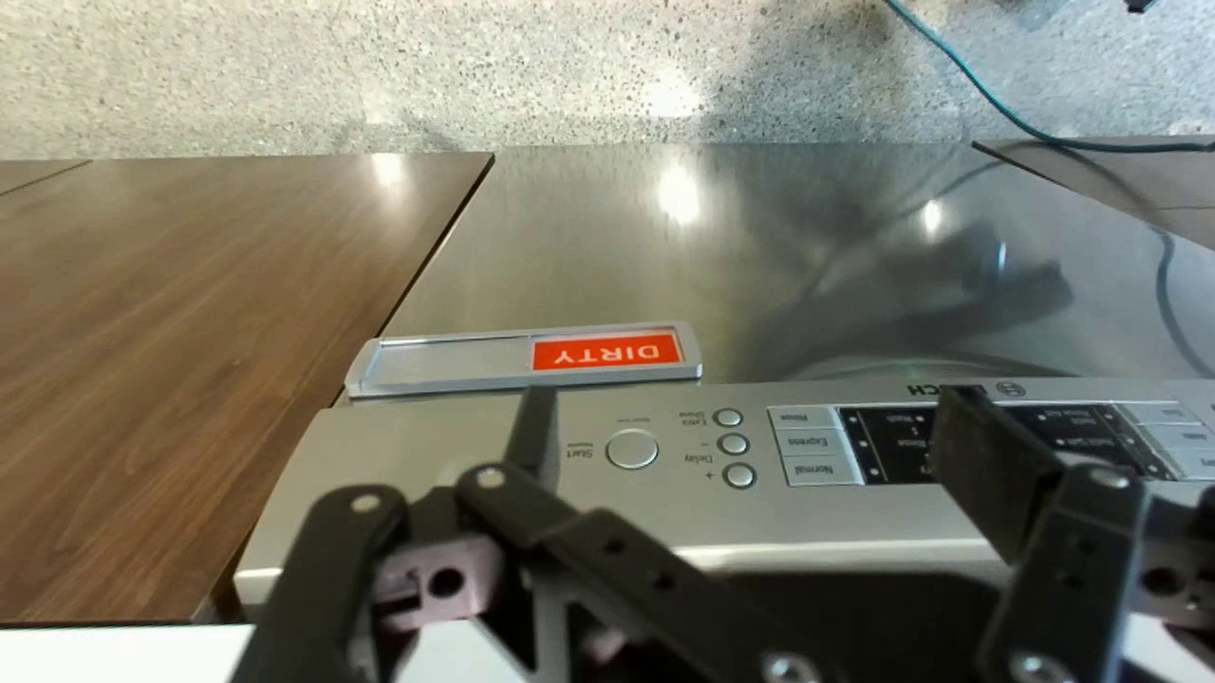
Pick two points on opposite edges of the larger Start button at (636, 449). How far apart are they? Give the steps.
Physical span ≈ 2.2 cm
Edges: (605, 449), (659, 449)
Span in pixels = 659 − 605 = 54 px
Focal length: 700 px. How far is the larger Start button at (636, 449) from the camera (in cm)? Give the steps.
Depth = focal length × physical span / span in pixels = 700 × 2.2 / 54 = 28.5 cm
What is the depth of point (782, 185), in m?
0.71
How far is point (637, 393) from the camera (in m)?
0.32
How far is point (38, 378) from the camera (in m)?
0.40
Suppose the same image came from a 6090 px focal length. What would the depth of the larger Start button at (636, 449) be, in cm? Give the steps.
Depth = focal length × physical span / span in pixels = 6090 × 2.2 / 54 = 248.1 cm
